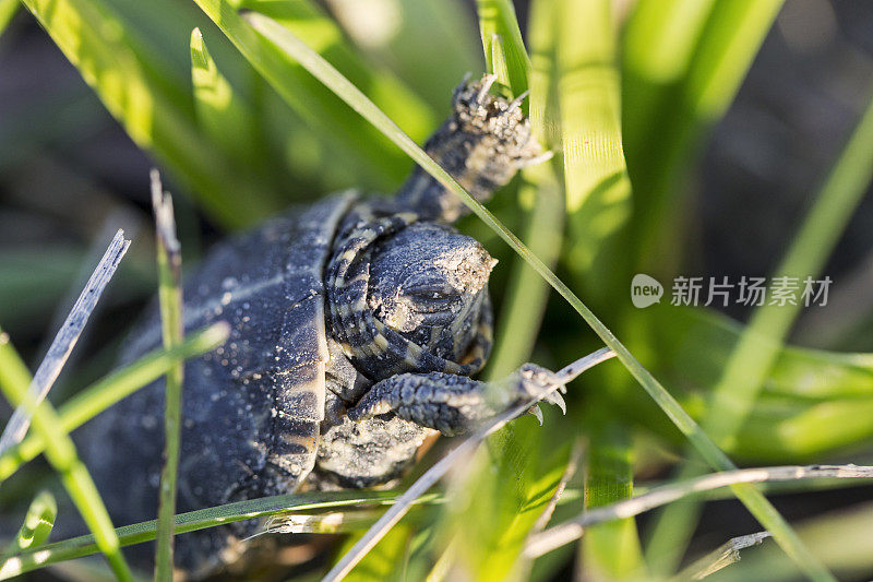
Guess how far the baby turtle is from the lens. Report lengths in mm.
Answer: 59 mm
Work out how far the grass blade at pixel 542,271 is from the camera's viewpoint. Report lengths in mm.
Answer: 54 mm
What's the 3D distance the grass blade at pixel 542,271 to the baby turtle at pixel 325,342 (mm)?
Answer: 14 mm
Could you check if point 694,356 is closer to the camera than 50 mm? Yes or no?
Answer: no
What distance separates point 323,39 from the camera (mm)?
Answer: 68 mm
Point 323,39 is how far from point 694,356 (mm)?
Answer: 35 mm
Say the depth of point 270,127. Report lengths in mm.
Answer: 79 mm
